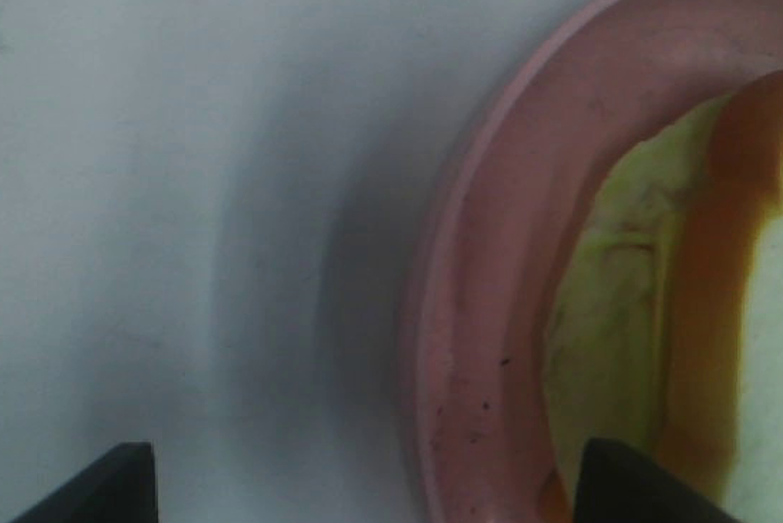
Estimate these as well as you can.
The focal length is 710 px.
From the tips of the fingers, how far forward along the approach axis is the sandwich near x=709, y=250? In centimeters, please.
4.9 cm

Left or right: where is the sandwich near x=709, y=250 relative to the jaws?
right

